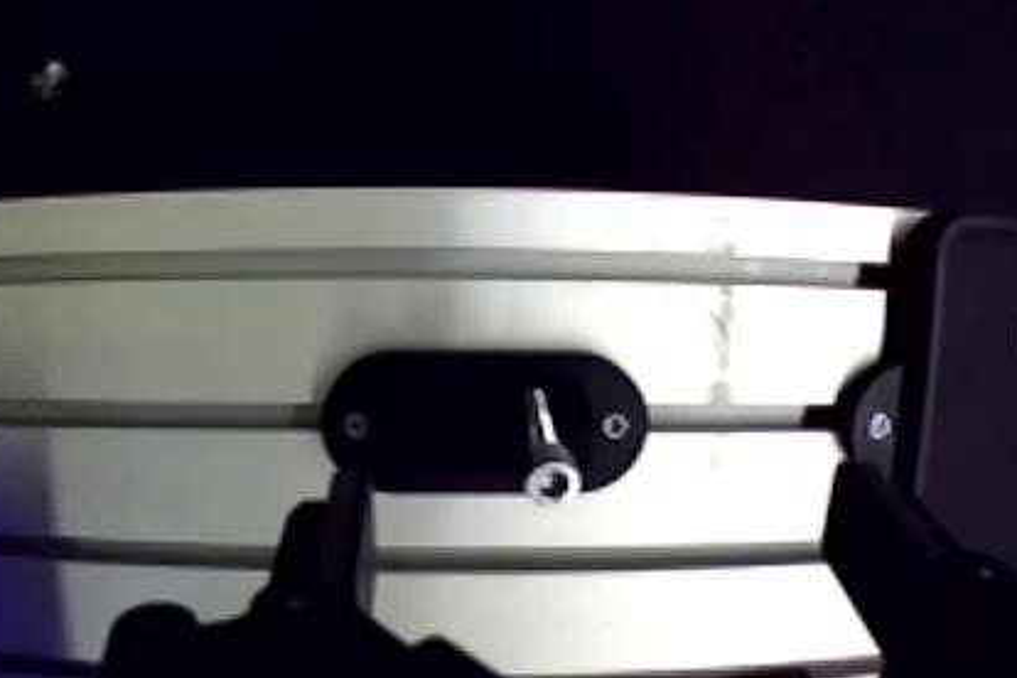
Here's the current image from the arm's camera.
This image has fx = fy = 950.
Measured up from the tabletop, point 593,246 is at 0.0 cm.
